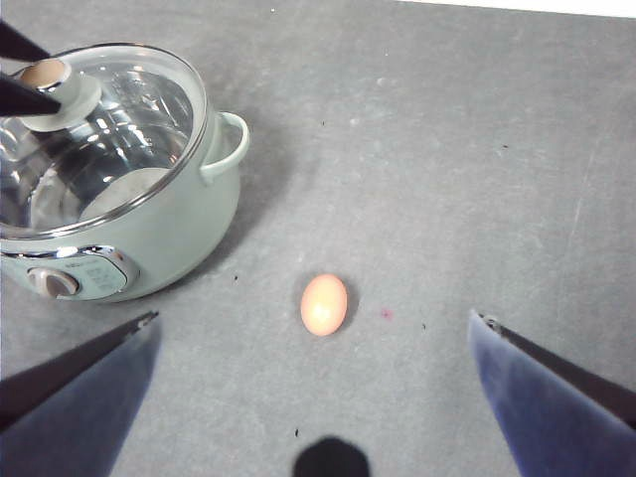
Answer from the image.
**Is it the case that point x=268, y=451 lies farther from the camera than point x=425, y=293?
[A] No
[B] Yes**
A

**Find the distance between the pot seen at x=170, y=229 and the camera.
[A] 272 mm
[B] 804 mm
[C] 390 mm
[D] 560 mm**
C

**Can you tell how far point x=552, y=310 is from the camera?
[A] 291 mm
[B] 418 mm
[C] 601 mm
[D] 863 mm**
B

**depth of point x=288, y=452
[A] 532 mm
[B] 372 mm**
B

**closer to camera: point x=105, y=375 or point x=35, y=318?
[A] point x=35, y=318
[B] point x=105, y=375**
B

**From where this photo was taken, how far away is point x=533, y=197?
[A] 487 mm
[B] 232 mm
[C] 111 mm**
A

**Estimate the real-world distance between point x=288, y=452 and the pot seen at x=170, y=229.
[A] 360 mm
[B] 214 mm**
B

